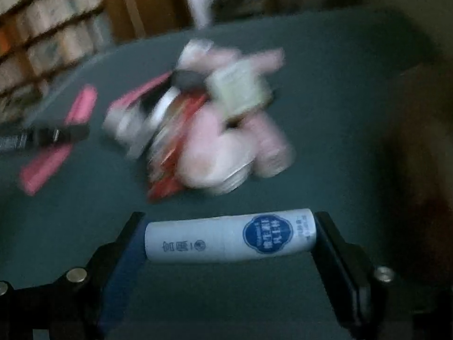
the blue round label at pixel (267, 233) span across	16 mm.
